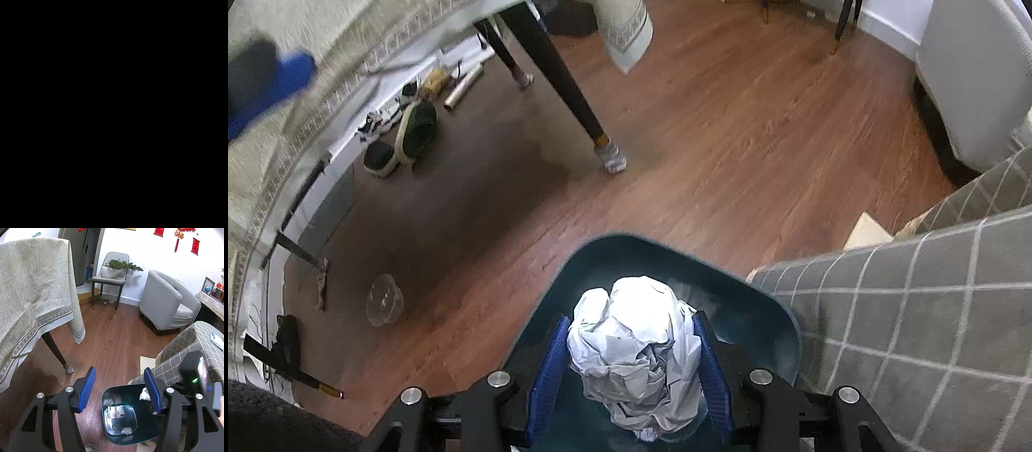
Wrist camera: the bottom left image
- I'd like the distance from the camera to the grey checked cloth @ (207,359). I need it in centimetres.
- The grey checked cloth @ (207,359) sits about 18.8cm away.
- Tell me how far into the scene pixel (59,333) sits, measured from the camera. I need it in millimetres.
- Around 933mm.
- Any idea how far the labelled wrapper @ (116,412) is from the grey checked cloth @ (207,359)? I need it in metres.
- ~0.520m
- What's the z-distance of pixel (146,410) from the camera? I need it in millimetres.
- Approximately 420mm.
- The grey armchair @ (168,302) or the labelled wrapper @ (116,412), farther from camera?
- It's the grey armchair.
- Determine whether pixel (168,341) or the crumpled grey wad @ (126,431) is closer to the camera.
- The nearer one is the crumpled grey wad @ (126,431).
